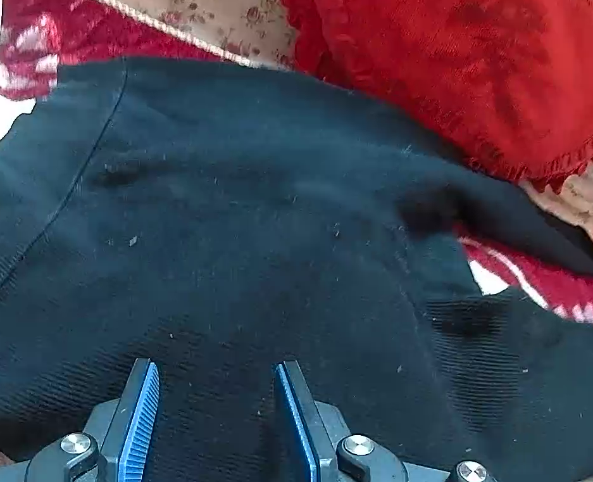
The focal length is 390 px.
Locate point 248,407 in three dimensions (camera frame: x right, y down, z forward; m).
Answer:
(-0.014, 0.054, 0.119)

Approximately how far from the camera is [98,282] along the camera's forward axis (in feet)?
0.42

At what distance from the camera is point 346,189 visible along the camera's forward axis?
19.1 cm

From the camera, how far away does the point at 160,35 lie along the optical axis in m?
0.29

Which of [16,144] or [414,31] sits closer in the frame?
[16,144]

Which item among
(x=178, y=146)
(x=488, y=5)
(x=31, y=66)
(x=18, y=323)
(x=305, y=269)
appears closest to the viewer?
(x=18, y=323)

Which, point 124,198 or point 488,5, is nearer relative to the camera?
point 124,198

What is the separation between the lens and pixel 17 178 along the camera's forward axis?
141 millimetres

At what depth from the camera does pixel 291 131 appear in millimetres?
219

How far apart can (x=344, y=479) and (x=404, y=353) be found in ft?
0.29

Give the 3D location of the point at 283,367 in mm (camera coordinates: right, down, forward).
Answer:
(-3, 37, 112)

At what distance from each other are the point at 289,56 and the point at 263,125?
0.791ft

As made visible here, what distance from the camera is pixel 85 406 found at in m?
0.10

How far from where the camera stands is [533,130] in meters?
0.34

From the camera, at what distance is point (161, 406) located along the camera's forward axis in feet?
0.36

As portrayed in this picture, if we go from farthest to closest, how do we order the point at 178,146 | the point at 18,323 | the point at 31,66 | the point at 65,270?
the point at 31,66 → the point at 178,146 → the point at 65,270 → the point at 18,323

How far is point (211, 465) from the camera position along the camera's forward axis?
10.8 centimetres

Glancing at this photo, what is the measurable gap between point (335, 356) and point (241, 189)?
8.6 centimetres

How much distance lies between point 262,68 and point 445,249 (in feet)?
0.58

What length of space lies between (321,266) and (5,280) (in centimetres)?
12.2

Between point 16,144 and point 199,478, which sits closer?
point 199,478

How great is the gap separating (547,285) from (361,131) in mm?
191

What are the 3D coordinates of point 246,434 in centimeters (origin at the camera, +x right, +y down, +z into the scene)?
(-1.4, 6.3, 11.5)
